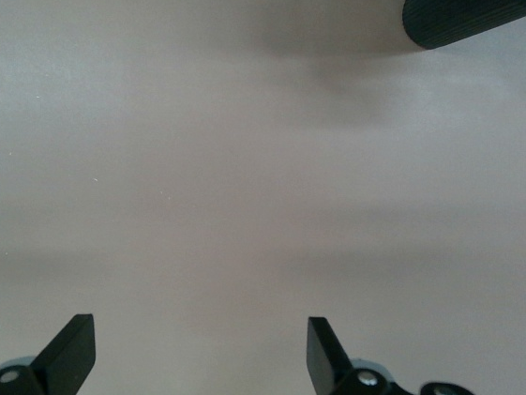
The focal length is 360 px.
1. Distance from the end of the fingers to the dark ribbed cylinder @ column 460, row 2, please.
0.443 meters.
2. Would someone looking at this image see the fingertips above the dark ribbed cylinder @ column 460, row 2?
No.
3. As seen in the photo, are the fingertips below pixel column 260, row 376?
No.
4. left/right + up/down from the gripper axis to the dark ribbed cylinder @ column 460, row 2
0.268 meters right, then 0.241 meters up.
